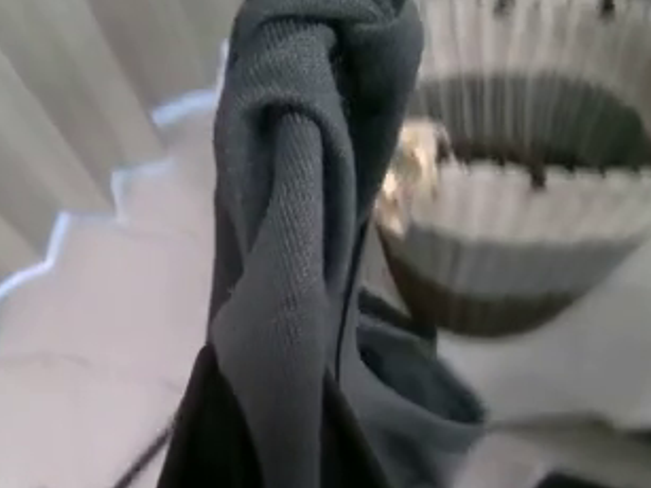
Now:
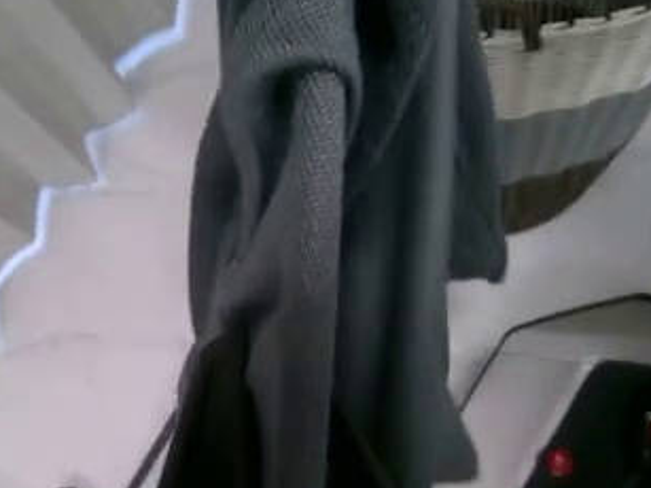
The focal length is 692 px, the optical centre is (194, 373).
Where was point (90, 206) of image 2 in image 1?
[103, 239]
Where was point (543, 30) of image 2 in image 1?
[548, 172]
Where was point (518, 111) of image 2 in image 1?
[516, 235]
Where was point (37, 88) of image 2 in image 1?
[78, 121]
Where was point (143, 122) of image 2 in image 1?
[170, 171]
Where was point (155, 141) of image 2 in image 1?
[177, 191]
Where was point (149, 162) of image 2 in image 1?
[167, 209]
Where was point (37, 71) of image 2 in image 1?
[81, 106]
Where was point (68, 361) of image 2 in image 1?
[56, 381]
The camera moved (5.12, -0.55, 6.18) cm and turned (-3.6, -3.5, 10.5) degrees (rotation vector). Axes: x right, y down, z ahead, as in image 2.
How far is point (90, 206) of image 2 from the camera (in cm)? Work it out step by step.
Match in image 1: (103, 239)
Lens distortion: small
With the camera's turn undone = (103, 239) rotated by (3.6, 3.5, -10.5) degrees = (118, 210)
Parallax in x = 118 - 90 = 28 px
Pixels from centre = 118 - 194 = -76 px
Depth = (focal length * move right - pixels from centre * move ahead) / parallax = (692 * 5.12 - (-76) * 6.18) / 28 = (3543.04 - (-469.68)) / 28 = 4012.72 / 28 = 143.3 cm
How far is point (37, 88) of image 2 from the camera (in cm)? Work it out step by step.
Match in image 1: (78, 121)
Lens distortion: small
With the camera's turn undone = (78, 121) rotated by (3.6, 3.5, -10.5) degrees = (70, 96)
Parallax in x = 70 - 37 = 33 px
Pixels from centre = 70 - 194 = -124 px
Depth = (focal length * move right - pixels from centre * move ahead) / parallax = (692 * 5.12 - (-124) * 6.18) / 33 = (3543.04 - (-766.32)) / 33 = 4309.36 / 33 = 130.6 cm
